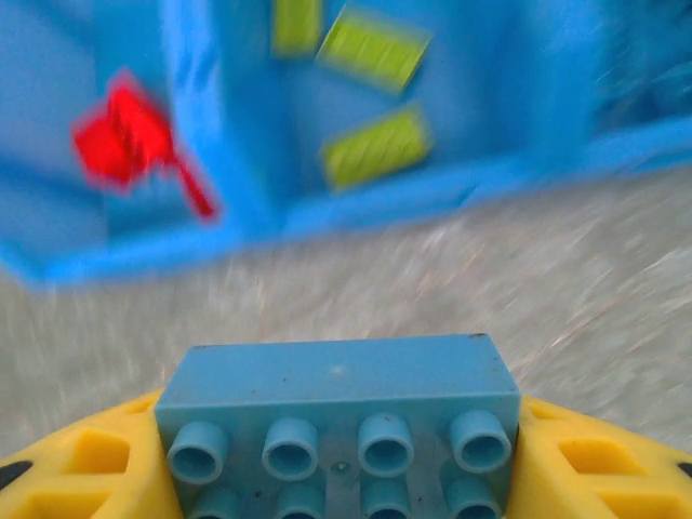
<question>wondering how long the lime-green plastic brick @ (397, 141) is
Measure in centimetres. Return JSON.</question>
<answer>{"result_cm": 6.8}</answer>
